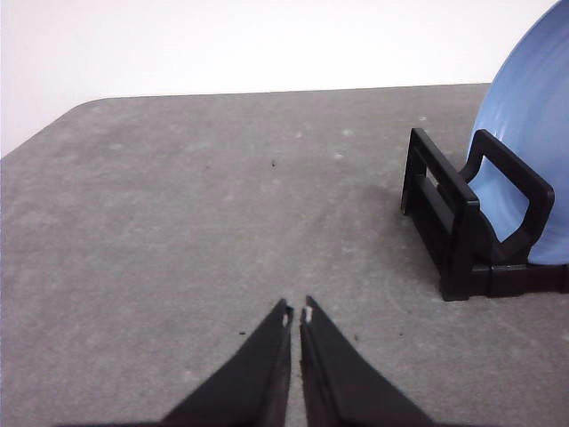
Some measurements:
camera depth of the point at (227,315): 0.27 meters.
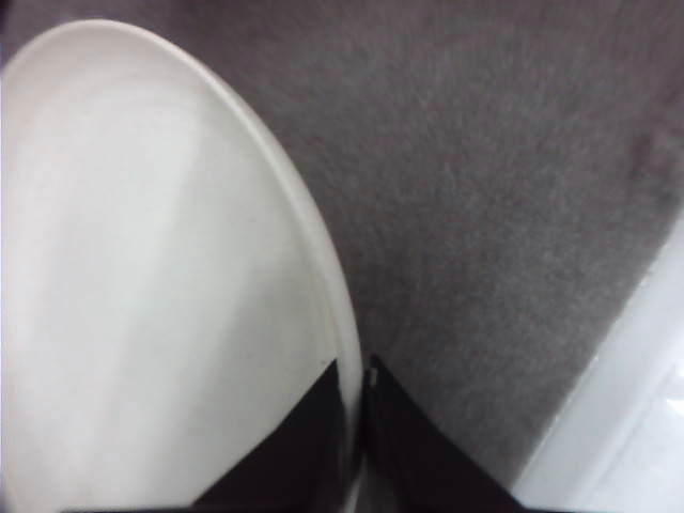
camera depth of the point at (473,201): 0.16 meters.
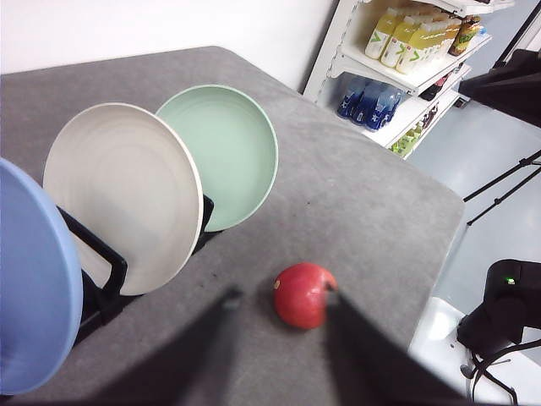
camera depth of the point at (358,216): 0.72 meters.
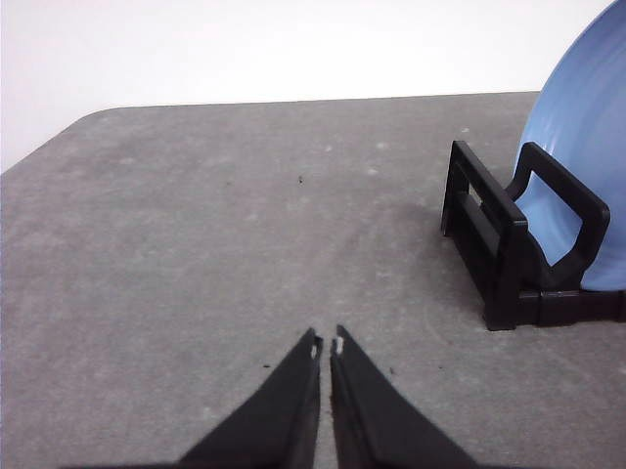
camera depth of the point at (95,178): 0.49 meters.
